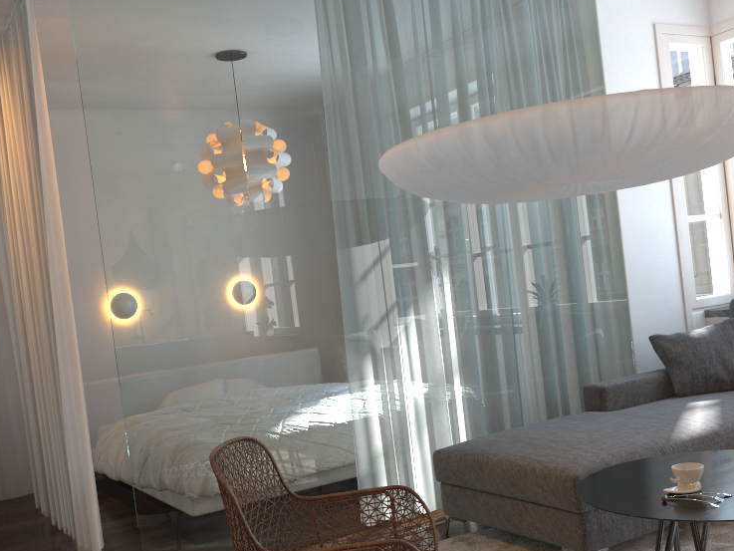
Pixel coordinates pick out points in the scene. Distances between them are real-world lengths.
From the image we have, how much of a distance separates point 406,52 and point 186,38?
110 centimetres

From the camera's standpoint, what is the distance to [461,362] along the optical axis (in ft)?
14.3

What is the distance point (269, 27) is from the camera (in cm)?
399

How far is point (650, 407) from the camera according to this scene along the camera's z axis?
166 inches

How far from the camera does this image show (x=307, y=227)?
13.1 feet

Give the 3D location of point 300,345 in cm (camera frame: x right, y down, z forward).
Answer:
(-30, 31, 394)

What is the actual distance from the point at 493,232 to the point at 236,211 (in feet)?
4.56

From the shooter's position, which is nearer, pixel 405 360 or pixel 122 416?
pixel 405 360

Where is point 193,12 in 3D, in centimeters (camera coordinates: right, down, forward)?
(-73, -111, 382)

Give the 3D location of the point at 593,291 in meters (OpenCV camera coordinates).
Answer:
(1.25, 0.09, 4.83)

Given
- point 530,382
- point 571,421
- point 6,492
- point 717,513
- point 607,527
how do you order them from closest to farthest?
point 717,513 < point 607,527 < point 571,421 < point 530,382 < point 6,492

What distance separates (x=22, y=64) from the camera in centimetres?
443

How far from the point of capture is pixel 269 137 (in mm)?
3950

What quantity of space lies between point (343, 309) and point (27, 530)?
261 cm

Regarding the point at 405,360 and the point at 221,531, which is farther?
the point at 405,360

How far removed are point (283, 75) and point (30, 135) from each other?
1407 mm

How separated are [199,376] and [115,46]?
4.53 feet

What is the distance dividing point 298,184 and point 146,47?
2.78 feet

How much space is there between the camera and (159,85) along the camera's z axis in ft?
12.2

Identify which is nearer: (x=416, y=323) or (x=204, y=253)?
(x=204, y=253)

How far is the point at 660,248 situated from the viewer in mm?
5117

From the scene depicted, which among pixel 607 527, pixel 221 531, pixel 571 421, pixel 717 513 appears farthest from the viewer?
pixel 571 421

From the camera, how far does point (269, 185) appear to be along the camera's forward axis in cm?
393
